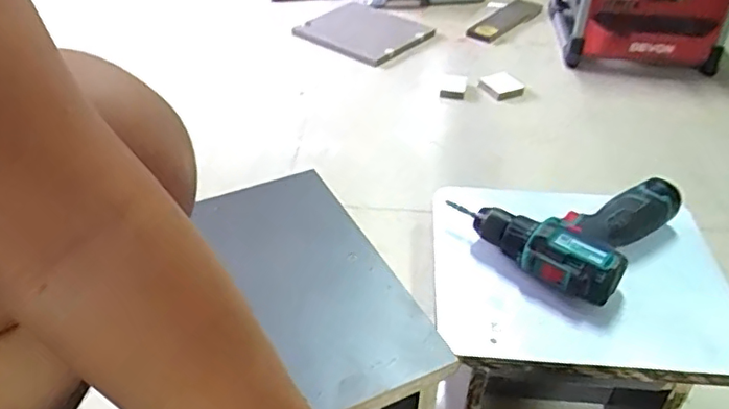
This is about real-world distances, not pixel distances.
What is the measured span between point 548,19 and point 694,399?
127.9cm

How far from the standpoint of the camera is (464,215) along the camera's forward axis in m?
0.703

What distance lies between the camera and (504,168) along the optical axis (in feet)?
4.410

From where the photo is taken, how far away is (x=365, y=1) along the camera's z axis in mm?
1818

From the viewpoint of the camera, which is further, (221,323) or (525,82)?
(525,82)

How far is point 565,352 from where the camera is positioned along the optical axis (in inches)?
22.85

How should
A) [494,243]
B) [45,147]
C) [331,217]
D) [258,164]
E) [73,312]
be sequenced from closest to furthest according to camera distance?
[45,147], [73,312], [331,217], [494,243], [258,164]

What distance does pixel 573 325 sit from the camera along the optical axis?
2.023ft

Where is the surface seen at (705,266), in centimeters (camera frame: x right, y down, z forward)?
(39.1, 7.1, 71.8)

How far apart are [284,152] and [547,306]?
0.838 metres

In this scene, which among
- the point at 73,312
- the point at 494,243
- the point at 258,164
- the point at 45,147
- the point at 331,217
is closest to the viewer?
the point at 45,147

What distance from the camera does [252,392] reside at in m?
0.305

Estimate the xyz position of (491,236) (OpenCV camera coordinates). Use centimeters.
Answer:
(13.7, 3.5, 67.9)

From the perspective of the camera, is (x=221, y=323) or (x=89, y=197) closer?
(x=89, y=197)

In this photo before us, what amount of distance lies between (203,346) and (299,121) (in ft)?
3.552

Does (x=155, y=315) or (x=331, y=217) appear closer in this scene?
(x=155, y=315)

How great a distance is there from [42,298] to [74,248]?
3.1 cm

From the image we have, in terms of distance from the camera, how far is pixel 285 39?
67.70 inches

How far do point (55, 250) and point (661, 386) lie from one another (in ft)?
1.803

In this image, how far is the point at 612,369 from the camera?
0.577 meters

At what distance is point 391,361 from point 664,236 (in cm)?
41.6

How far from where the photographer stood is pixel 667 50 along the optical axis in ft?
5.136

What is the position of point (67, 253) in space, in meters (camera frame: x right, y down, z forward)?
(-0.121, 0.020, 0.254)
